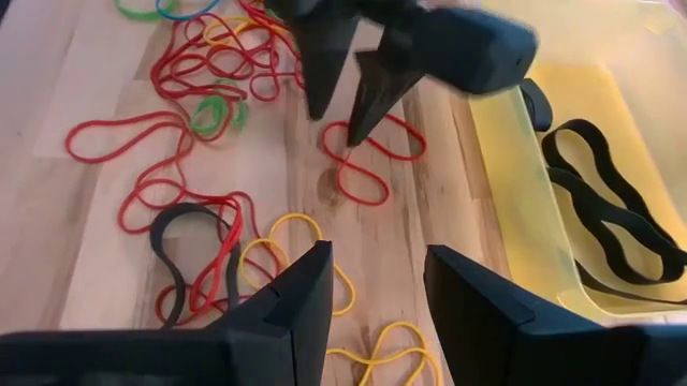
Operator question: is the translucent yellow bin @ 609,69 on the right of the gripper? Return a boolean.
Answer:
True
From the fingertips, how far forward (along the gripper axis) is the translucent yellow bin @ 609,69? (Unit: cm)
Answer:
Approx. 27.6 cm.
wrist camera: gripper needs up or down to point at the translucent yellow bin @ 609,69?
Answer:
Head up to aim at the translucent yellow bin @ 609,69.
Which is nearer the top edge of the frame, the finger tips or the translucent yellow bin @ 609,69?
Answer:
The translucent yellow bin @ 609,69 is nearer the top of the frame than the finger tips.
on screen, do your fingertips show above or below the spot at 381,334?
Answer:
In the image, the fingertips are above the spot at 381,334.
